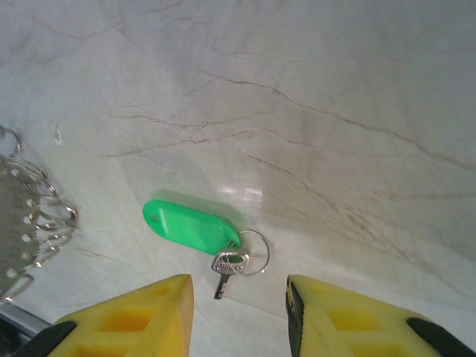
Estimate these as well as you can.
how far ahead of the gripper tips is the small silver key at pixel x=229, y=266 along its axis
Answer:
2.2 centimetres
fingertips to the green plastic tag at pixel x=190, y=225, full move in tool frame pls
Answer:
Left by 2.0 centimetres / up by 0.1 centimetres / forward by 3.3 centimetres
The gripper needs to line up with the small silver key at pixel x=229, y=266; what side-to-side move does that take?
Answer:
Left by 0.4 centimetres
